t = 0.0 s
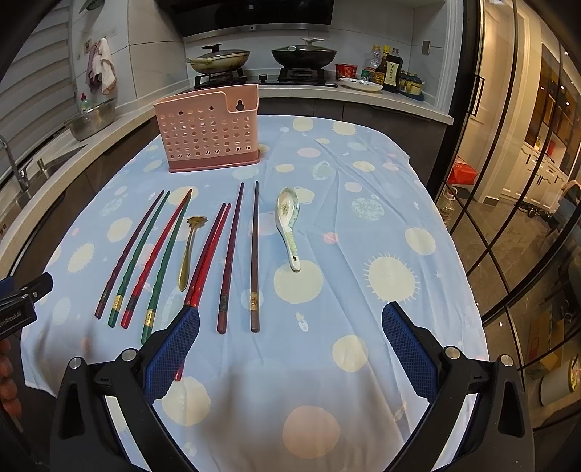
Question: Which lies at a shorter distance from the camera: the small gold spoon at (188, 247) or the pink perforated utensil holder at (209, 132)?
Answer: The small gold spoon

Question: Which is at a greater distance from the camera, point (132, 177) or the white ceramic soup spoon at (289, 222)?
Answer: Point (132, 177)

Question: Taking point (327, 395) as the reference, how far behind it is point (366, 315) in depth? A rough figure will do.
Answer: 5 cm

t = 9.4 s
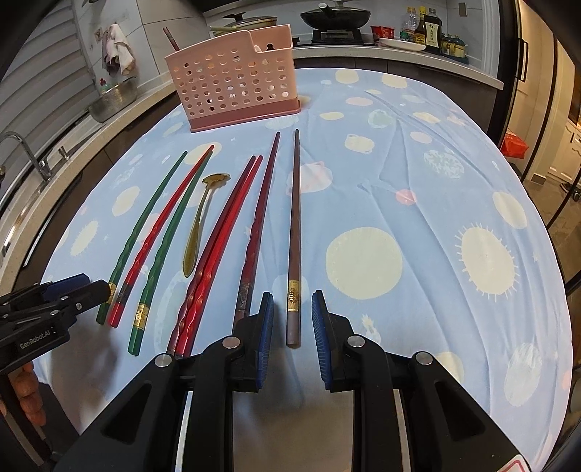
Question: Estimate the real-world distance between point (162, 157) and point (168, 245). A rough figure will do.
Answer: 19 cm

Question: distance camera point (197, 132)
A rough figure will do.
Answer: 31 cm

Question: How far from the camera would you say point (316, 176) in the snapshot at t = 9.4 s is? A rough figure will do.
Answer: 20 cm

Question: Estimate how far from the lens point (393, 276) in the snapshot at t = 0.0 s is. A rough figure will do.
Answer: 24 cm

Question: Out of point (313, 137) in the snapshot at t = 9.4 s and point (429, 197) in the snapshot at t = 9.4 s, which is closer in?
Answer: Point (429, 197) in the snapshot at t = 9.4 s

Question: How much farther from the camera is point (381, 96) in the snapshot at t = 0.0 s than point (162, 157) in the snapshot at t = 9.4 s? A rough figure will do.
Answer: 44 cm

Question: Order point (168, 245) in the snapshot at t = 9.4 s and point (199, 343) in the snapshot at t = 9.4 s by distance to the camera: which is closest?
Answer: Point (199, 343) in the snapshot at t = 9.4 s

